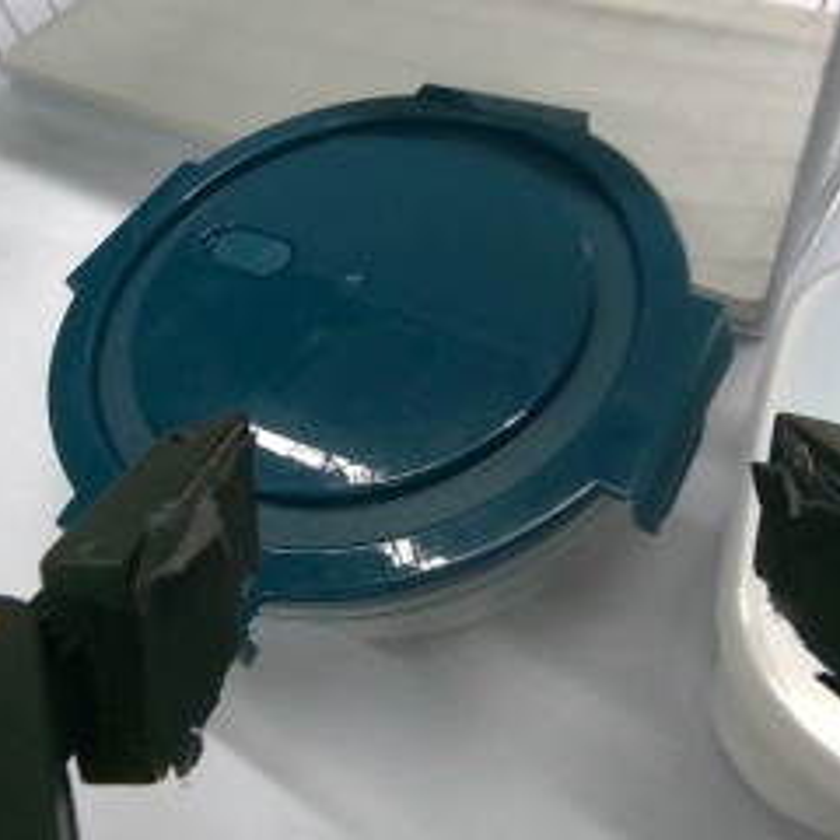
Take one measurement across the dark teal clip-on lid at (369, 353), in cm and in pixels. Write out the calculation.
True size ≈ 14.3 cm
Edges: (61, 449), (683, 257)
Apparent size = sqrt((683 - 61)^2 + (449 - 257)^2) = 651 px
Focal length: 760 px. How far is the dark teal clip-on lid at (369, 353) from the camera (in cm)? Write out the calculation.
Depth = focal length * true size / apparent size = 760 * 14.3 / 651 = 16.7 cm
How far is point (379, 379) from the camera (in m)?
0.162
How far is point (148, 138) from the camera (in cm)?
34.8
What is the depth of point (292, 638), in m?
0.210
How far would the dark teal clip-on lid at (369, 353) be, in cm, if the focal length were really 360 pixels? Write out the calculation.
Depth = focal length * true size / apparent size = 360 * 14.3 / 651 = 7.9 cm
